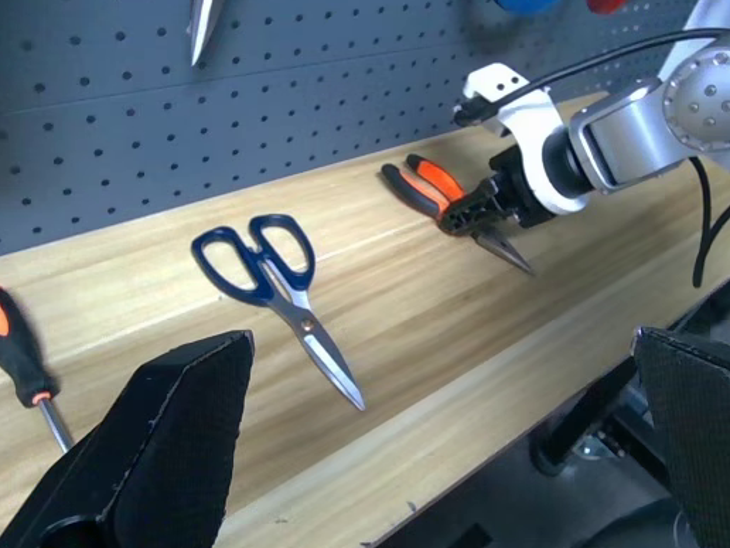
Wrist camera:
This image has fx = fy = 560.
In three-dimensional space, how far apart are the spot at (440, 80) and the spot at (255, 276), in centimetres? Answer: About 26.9 cm apart.
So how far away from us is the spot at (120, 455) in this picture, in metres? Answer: Around 0.064 m.
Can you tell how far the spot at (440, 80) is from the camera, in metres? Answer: The camera is 0.528 m from the spot at (440, 80).
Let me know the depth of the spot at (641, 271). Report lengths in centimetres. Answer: It's roughly 48.4 cm from the lens.
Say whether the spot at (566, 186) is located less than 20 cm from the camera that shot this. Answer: no
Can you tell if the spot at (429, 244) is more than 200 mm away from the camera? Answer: yes
